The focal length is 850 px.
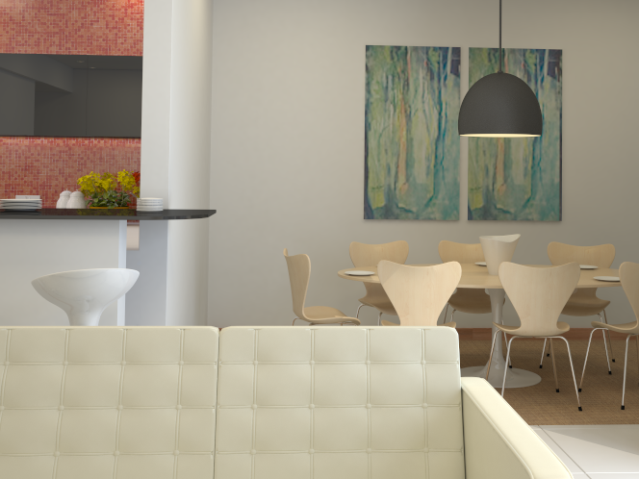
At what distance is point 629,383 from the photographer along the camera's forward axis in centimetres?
598

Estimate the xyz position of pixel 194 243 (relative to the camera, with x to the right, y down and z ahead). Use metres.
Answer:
(-0.90, 0.03, 6.22)

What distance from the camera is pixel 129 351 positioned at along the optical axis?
2.80m

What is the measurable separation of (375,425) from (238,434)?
0.43 m

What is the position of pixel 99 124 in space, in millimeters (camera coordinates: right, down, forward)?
(-1770, -926, 6860)

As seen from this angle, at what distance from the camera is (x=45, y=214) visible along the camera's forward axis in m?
4.09

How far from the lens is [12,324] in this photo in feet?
13.8

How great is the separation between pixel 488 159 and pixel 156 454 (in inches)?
204

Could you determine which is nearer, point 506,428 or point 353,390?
point 506,428

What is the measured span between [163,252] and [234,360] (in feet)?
7.00

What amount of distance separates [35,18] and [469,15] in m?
3.71

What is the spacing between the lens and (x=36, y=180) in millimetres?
7223

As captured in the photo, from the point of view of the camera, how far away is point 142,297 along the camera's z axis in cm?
484

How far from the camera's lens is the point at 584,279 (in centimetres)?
579

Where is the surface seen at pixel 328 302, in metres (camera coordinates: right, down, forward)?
(0.08, 0.53, 7.39)

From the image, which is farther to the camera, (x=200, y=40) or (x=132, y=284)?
(x=200, y=40)

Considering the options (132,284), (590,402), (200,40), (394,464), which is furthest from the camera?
(200,40)

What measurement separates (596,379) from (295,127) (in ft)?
10.3

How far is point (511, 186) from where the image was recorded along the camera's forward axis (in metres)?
7.35

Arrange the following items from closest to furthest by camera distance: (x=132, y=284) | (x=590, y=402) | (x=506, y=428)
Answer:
1. (x=506, y=428)
2. (x=132, y=284)
3. (x=590, y=402)

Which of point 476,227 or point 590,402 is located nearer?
point 590,402

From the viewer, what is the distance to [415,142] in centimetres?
729

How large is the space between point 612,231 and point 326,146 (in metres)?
2.62
